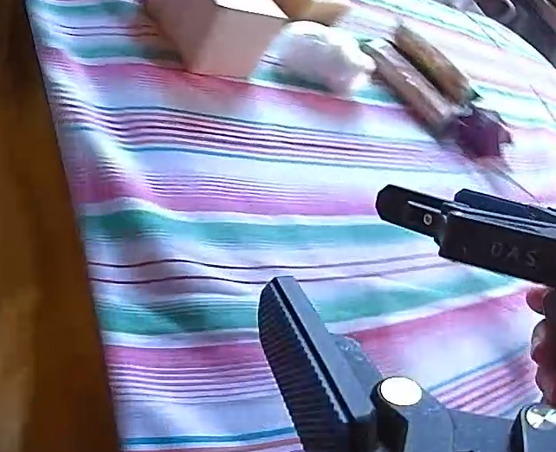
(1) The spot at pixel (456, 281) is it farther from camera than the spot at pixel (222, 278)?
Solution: Yes.
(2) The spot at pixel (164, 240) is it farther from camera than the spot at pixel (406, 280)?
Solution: No.
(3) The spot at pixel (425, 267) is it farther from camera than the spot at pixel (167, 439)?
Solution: Yes.
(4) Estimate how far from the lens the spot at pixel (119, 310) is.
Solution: That's 20.0cm.
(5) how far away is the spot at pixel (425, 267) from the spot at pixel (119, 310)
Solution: About 18.3cm, straight-line.
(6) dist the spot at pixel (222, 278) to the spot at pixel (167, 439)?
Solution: Best guess: 7.5cm.
